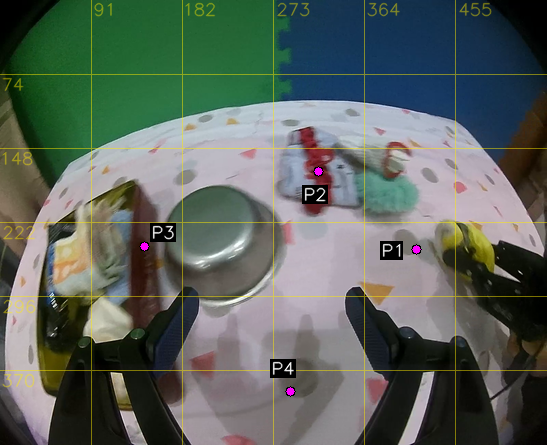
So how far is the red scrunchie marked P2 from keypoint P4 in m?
approximately 0.220 metres
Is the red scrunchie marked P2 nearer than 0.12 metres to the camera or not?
no
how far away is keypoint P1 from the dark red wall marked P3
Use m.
approximately 0.286 metres
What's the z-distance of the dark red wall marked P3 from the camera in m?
approximately 0.181 metres
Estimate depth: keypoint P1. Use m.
approximately 0.193 metres
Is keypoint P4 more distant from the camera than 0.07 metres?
yes
